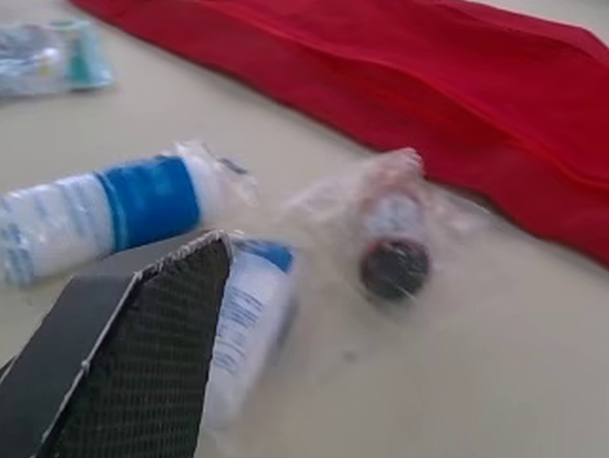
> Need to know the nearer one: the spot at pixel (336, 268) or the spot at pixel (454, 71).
The spot at pixel (336, 268)
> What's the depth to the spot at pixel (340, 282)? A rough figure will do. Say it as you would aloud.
Eleven inches
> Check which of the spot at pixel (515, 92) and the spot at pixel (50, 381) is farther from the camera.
The spot at pixel (515, 92)
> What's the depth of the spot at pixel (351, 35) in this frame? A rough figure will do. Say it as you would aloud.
Seventeen inches
